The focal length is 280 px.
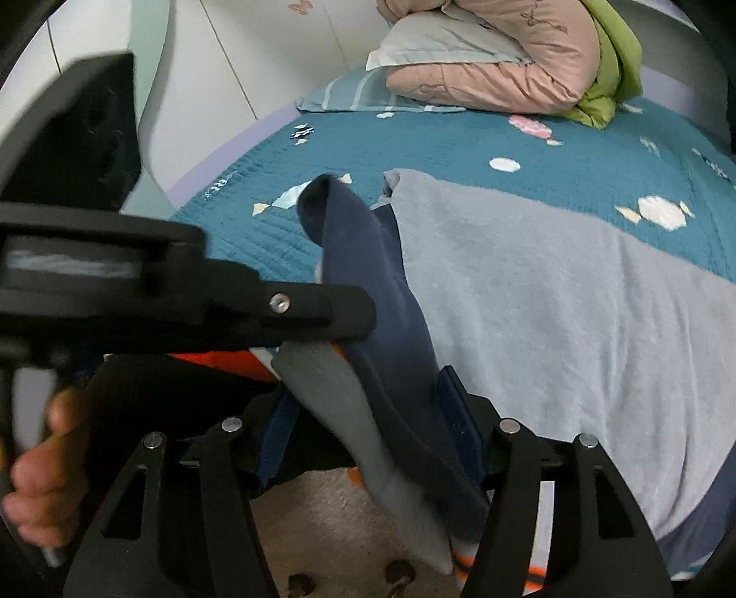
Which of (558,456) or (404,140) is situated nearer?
(558,456)

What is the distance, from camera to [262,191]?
450 millimetres

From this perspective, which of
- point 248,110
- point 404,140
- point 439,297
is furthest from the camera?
point 248,110

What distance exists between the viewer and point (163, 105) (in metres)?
0.40

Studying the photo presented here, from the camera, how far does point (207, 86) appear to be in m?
0.46

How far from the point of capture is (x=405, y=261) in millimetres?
181

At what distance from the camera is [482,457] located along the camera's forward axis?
2.61 inches

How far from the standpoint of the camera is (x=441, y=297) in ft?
0.53

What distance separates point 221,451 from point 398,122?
0.59 meters

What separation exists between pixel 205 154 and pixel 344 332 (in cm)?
70.3

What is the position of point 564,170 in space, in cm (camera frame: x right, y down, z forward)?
(24.9, -16.6, 26.9)

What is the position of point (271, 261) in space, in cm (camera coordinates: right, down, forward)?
(-10.9, -4.5, 30.7)

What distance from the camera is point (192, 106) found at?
18.12 inches

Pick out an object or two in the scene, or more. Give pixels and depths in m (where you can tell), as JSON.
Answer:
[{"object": "pale pillow", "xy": [441, 44]}, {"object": "striped blue pillowcase", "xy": [349, 100], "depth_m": 0.600}]

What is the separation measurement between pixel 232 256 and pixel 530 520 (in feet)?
1.28

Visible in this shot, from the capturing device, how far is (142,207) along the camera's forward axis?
461 millimetres

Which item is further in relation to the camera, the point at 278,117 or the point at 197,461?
the point at 278,117

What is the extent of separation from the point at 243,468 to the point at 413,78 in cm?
64.1
